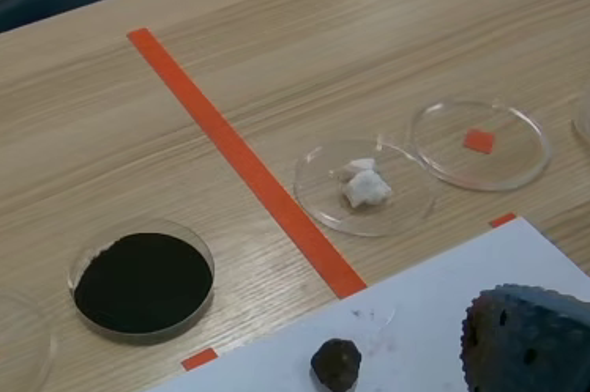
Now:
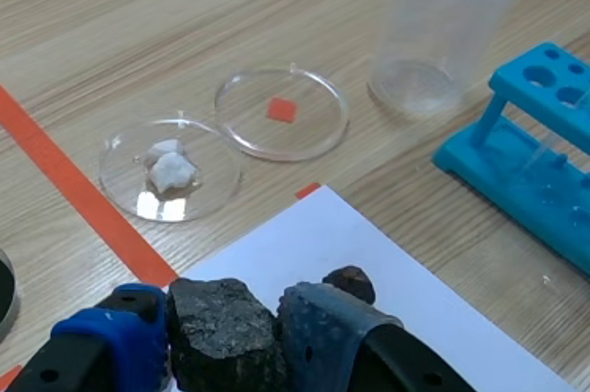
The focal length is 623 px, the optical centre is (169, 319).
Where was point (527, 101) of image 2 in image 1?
out of view
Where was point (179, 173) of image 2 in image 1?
[374, 190]
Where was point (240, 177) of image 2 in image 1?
[433, 200]
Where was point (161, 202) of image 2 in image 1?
[353, 216]
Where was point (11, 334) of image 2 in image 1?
[205, 319]
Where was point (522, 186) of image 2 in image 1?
out of view
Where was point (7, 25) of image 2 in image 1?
[213, 42]
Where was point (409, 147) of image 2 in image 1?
out of view
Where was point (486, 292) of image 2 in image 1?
out of view
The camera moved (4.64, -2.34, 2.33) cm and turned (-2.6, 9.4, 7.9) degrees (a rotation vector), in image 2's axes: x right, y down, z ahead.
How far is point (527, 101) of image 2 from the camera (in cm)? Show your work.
In image 1: out of view, so can't triangulate
Estimated depth: about 33.5 cm
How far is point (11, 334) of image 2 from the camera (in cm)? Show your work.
In image 1: (205, 319)
Lens distortion: small
Corrected for the turn = (205, 319) rotated by (2.6, -9.4, -7.9) degrees = (100, 293)
Disparity in x = 100 - 11 = 89 px
Pixels from centre = 100 - 169 = -69 px
Depth = (focal length * move right - pixels from centre * move ahead) / disparity = (623 * 4.64 - (-69) * 2.33) / 89 = (2890.72 - (-160.77)) / 89 = 3051.49 / 89 = 34.3 cm
